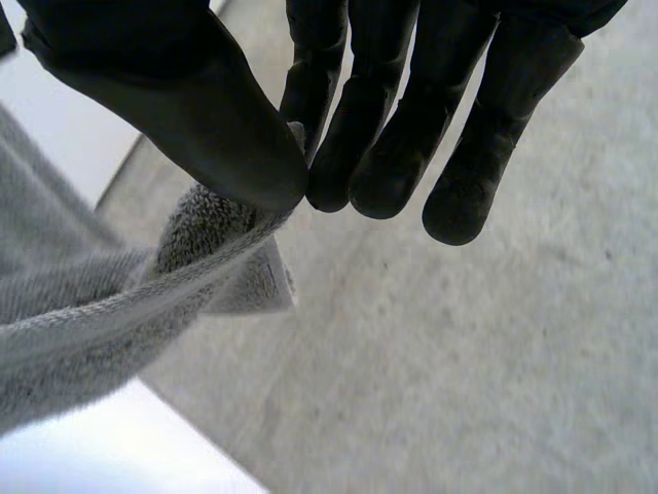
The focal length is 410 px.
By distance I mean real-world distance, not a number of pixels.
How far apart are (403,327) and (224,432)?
0.37 meters

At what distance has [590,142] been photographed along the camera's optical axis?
63.8cm

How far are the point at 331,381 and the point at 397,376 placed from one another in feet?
0.36

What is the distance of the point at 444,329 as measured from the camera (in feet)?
2.12

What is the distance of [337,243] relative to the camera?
73.4 cm

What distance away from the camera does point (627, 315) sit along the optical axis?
0.57 metres

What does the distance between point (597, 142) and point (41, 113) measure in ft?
3.23

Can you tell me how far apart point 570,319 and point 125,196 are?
90.0cm

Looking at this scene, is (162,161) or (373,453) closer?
(373,453)

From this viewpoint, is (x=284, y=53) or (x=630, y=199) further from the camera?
(x=284, y=53)

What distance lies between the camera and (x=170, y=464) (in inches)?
23.59

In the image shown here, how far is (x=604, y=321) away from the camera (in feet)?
1.91

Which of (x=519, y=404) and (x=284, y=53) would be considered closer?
(x=519, y=404)

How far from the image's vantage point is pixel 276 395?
0.70 meters

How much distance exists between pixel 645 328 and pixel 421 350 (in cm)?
31.3

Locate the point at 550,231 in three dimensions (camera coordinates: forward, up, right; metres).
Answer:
(0.629, 0.020, 0.352)

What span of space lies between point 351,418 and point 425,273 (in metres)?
0.27

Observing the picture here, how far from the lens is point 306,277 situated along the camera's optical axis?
2.417ft

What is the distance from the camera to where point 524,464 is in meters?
0.57

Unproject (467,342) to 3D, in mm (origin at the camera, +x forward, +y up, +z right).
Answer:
(631, -154, 222)

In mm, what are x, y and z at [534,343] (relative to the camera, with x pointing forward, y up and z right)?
(603, -149, 312)
